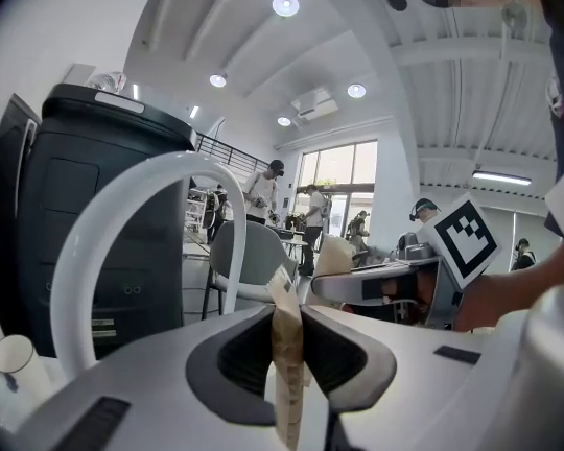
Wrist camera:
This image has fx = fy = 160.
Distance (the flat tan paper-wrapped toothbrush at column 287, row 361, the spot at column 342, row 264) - 0.4 ft
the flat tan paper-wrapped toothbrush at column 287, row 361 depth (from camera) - 0.3 ft
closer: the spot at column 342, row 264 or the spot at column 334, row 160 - the spot at column 342, row 264
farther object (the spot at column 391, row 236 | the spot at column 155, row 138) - the spot at column 391, row 236
